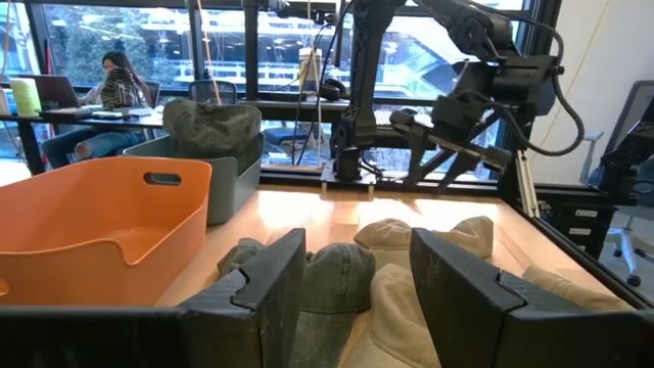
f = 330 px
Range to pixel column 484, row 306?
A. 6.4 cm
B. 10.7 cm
A
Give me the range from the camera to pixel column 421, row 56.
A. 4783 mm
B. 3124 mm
B
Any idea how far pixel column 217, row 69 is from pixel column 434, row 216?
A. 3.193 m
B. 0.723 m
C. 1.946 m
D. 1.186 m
A
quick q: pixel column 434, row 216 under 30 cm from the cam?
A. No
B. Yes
A
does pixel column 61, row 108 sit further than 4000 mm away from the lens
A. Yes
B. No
B
